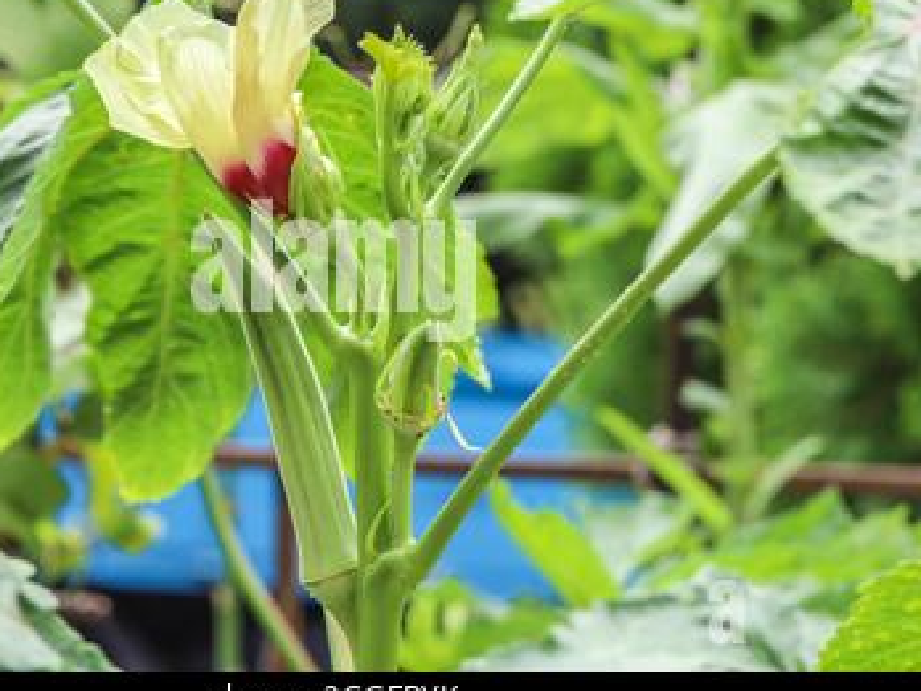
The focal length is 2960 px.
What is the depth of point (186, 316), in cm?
130.8
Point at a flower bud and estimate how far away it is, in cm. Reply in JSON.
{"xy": [400, 86], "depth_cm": 105.2}
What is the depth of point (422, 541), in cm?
105.4
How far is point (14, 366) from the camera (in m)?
1.297
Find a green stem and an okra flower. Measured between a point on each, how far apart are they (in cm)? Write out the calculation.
Green stem: at (575, 364), depth ≈ 105.9 cm
Okra flower: at (220, 80), depth ≈ 103.9 cm
Gap across the image ≈ 16.1 cm
Depth gap = 105.9 - 103.9 = 2.0 cm
Distance = sqrt(gap across the image^2 + depth gap^2) = sqrt(16.1^2 + 2.0^2) = 16.2 cm
